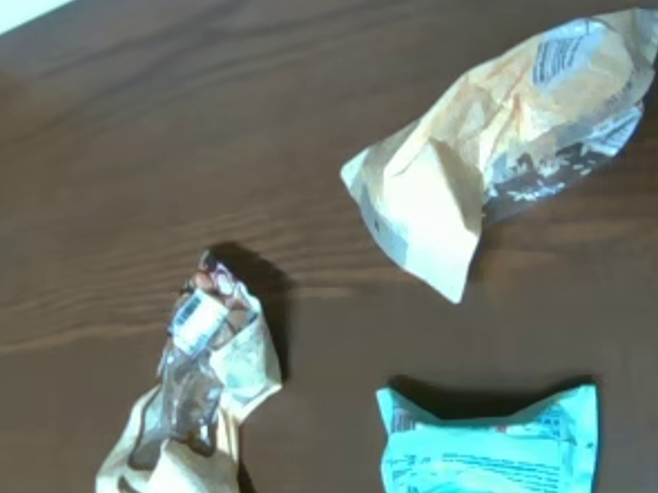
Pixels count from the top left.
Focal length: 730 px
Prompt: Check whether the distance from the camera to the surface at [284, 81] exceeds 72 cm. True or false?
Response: False

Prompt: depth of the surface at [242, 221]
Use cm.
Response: ~54.6 cm

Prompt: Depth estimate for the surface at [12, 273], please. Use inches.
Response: ~25.8 in

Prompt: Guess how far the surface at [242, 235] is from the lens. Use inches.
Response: ~21.4 in

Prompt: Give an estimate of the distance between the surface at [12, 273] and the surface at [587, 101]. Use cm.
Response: ~50.9 cm

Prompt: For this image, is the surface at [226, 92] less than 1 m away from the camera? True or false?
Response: True

